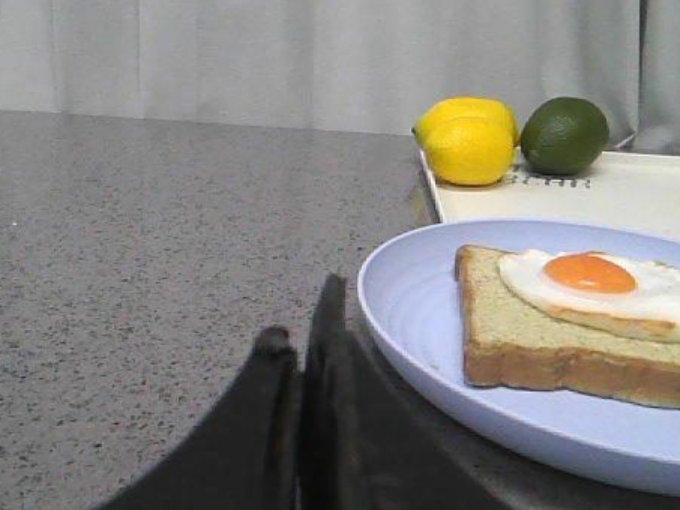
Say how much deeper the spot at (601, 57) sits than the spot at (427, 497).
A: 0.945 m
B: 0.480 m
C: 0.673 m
C
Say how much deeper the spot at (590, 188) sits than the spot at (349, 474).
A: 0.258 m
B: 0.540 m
B
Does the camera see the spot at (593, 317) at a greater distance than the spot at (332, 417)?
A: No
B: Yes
B
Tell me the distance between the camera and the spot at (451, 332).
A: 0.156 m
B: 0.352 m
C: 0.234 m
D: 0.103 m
B
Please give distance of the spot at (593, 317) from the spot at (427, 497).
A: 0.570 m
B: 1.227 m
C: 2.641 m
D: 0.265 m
D
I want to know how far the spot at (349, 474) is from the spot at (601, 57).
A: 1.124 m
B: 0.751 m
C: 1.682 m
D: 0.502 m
B
